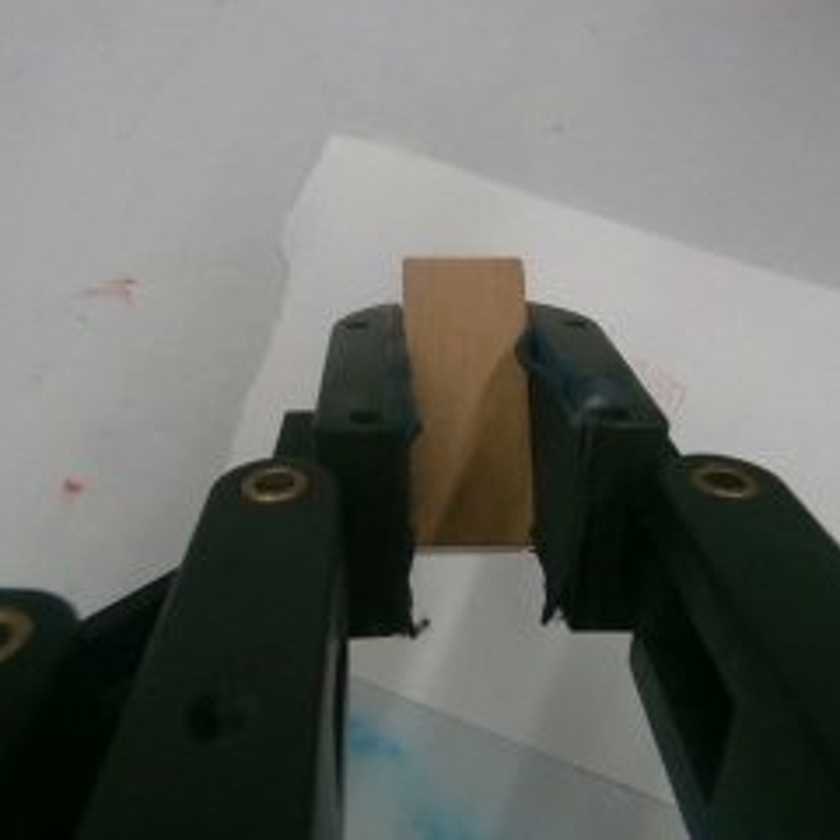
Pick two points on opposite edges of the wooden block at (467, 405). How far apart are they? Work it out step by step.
Actual size ≈ 3.8 cm
Edges: (462, 262), (473, 545)
Apparent size = √((473 − 462)² + (545 − 262)²) = 283 px
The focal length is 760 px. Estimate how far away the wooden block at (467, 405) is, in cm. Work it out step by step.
Distance = focal length × actual size ÷ apparent size = 760 × 3.8 ÷ 283 = 10.2 cm
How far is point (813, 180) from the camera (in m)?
0.166
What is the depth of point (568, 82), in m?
0.176
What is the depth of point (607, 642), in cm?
13.7
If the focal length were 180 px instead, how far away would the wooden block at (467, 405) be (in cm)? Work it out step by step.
Distance = focal length × actual size ÷ apparent size = 180 × 3.8 ÷ 283 = 2.4 cm
